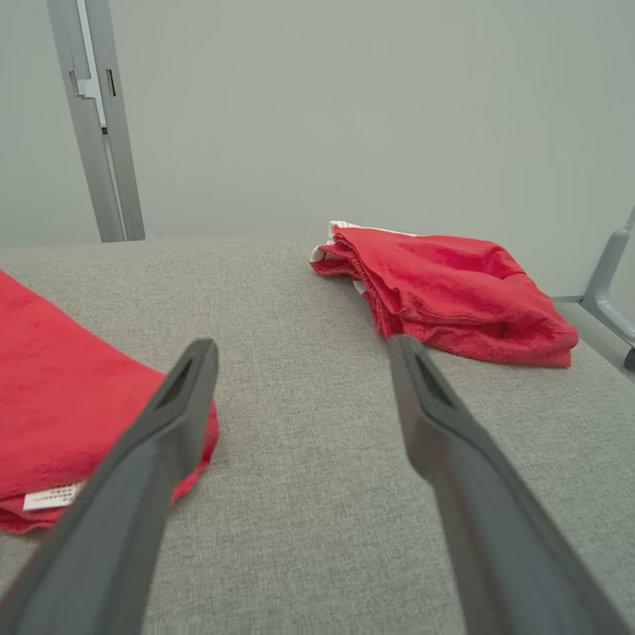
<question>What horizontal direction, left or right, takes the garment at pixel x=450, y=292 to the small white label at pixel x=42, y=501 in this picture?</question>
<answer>left</answer>
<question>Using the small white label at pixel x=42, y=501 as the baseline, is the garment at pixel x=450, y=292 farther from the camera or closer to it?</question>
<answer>farther</answer>
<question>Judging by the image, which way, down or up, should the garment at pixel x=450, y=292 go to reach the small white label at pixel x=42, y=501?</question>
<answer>down</answer>
